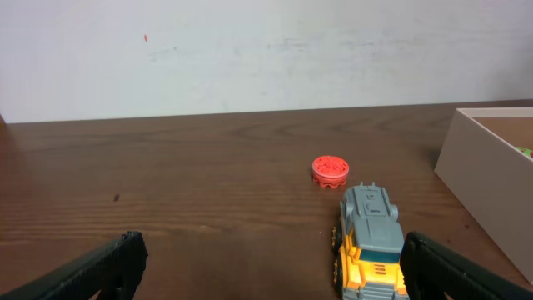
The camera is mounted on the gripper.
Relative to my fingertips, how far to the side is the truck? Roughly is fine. About 8 cm to the right.
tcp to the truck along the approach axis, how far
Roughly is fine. About 10 cm, forward only.
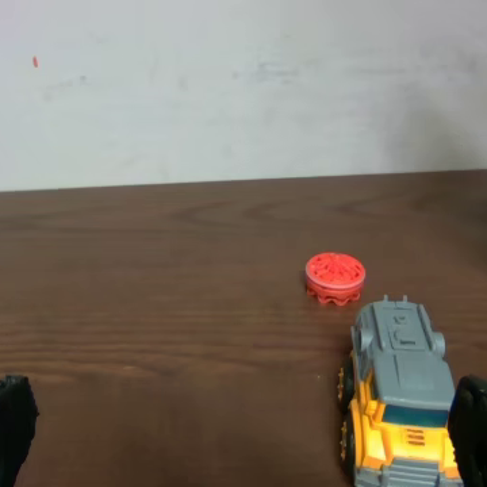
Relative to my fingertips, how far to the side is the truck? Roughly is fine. About 8 cm to the right.
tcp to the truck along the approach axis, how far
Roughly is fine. About 10 cm, forward only.
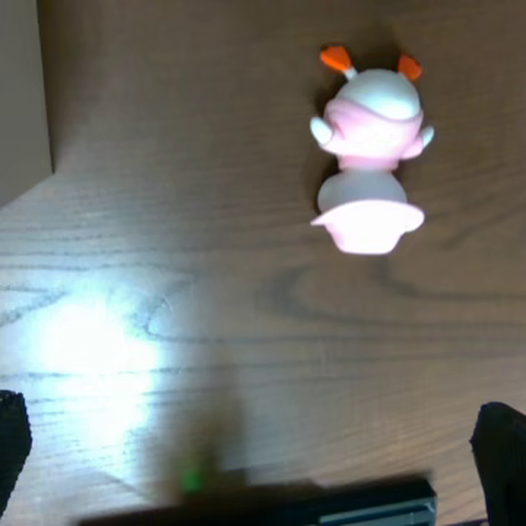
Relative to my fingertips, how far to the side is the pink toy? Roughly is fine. About 7 cm to the right.
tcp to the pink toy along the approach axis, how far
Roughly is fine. About 20 cm, forward only.
